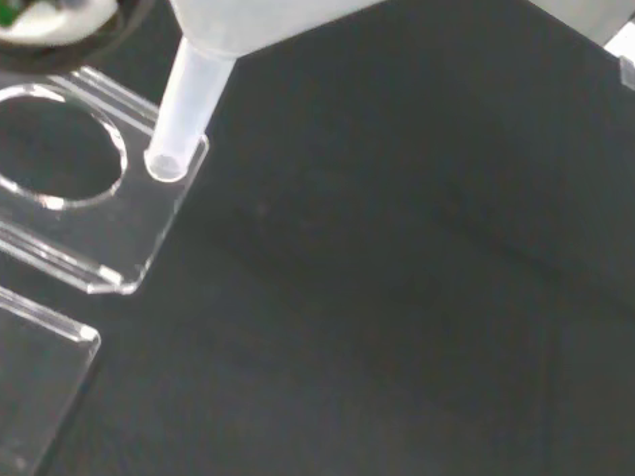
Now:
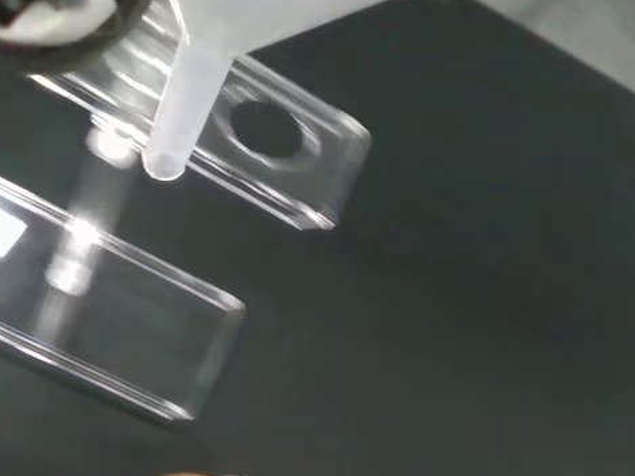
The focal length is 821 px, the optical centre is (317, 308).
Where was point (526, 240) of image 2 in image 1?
[465, 233]
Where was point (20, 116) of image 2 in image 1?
out of view
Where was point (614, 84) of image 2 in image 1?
[578, 37]
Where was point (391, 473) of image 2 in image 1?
out of view
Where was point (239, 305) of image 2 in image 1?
[92, 335]
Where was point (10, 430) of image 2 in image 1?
out of view
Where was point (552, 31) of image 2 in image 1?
out of view
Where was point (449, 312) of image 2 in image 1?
[367, 328]
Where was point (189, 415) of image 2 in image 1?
out of view
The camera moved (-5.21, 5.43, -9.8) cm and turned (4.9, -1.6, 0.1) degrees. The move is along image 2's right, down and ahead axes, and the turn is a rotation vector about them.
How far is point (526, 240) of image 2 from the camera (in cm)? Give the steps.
In image 1: (465, 233)
Lens distortion: small
Without the rotation = (465, 233) rotated by (-4.9, 1.6, -0.1) degrees = (488, 303)
Shift in y = 303 - 240 = 63 px
Pixels from centre = 303 - 308 = -5 px
Depth = (focal length * move down - pixels from centre * move ahead) / shift = (821 * 5.43 - (-5) * (-9.8)) / 63 = (4458.03 - 49) / 63 = 4409.03 / 63 = 70.0 cm
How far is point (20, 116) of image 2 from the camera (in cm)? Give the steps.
In image 1: out of view, so can't triangulate
Depth by eye: about 54.3 cm
